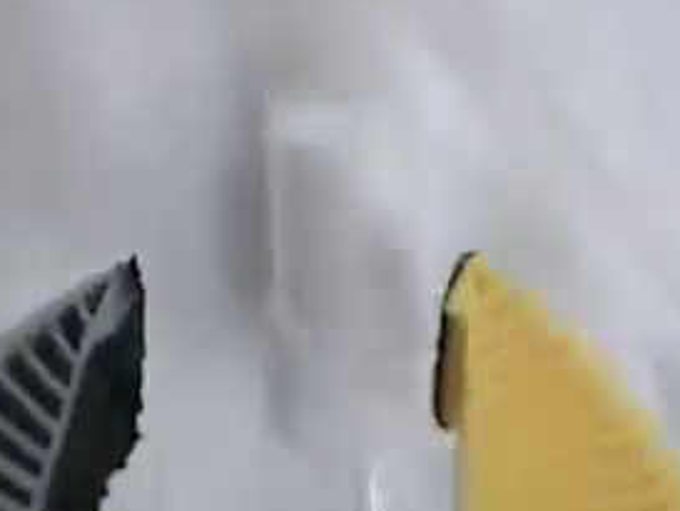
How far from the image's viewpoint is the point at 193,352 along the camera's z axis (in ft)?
0.49

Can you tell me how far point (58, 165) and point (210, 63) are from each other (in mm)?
23

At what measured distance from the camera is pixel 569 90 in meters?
0.14

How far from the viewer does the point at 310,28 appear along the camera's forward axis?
5.17 inches

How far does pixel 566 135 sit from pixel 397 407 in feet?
0.14

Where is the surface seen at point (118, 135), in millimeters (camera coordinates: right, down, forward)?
(-27, -14, 135)

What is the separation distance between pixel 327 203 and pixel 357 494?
44 millimetres

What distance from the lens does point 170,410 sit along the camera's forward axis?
15.2 cm

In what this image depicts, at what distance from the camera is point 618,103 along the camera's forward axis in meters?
0.14

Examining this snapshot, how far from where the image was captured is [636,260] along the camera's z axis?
15.0 cm

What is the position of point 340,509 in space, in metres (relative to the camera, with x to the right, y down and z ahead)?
(0.000, 0.035, 0.163)

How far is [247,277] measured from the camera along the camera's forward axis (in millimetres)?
145

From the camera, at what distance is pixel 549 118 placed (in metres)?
0.14

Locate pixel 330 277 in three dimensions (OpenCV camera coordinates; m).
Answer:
(-0.001, 0.003, 0.146)

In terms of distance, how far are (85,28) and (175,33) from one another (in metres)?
0.01

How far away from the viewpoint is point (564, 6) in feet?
0.44
